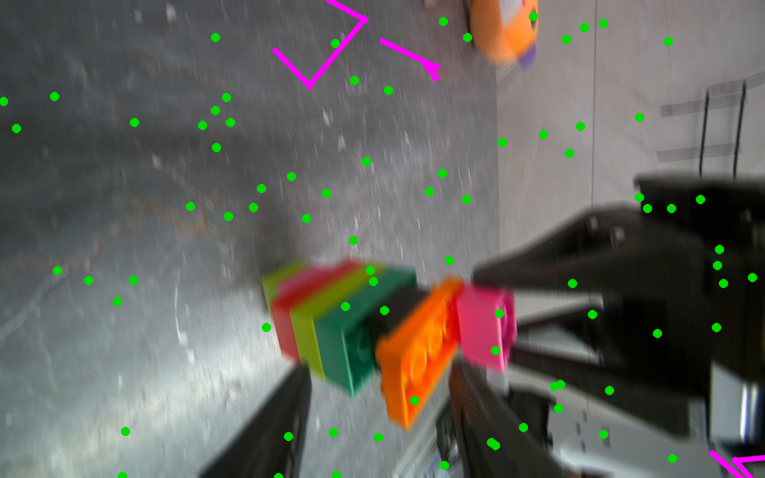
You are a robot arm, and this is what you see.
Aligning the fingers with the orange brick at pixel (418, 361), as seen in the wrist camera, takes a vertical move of 0.3 cm up.
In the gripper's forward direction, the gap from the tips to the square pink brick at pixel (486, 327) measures 2.7 cm.
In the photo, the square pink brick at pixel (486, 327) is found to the right of the gripper.
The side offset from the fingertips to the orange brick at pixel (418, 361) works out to 1.3 cm right.
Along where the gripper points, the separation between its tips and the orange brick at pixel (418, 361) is 0.5 cm.
